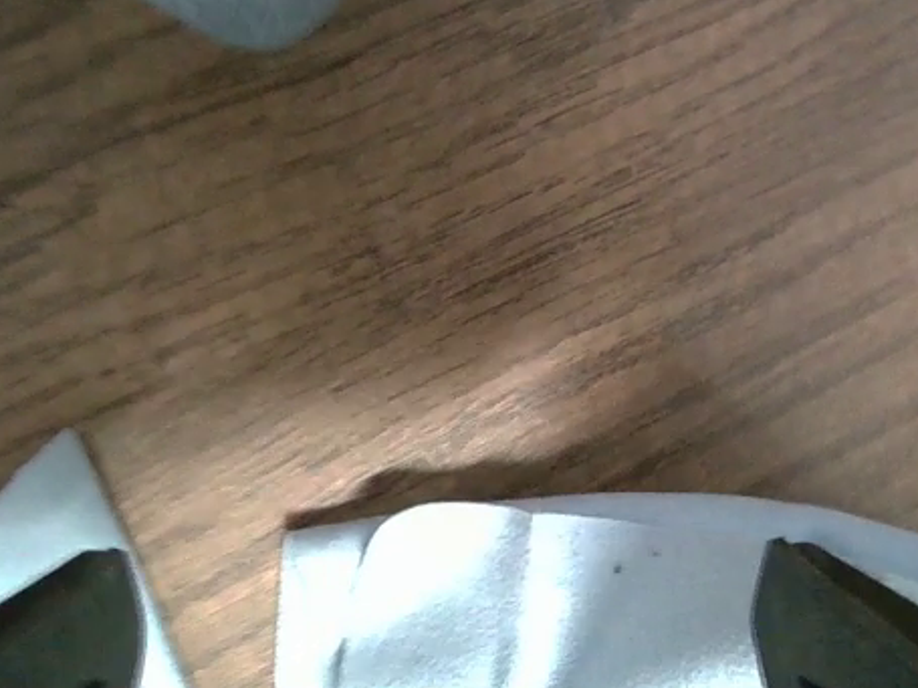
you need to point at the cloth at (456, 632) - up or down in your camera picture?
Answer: Down
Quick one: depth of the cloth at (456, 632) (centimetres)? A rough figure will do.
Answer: Roughly 14 cm
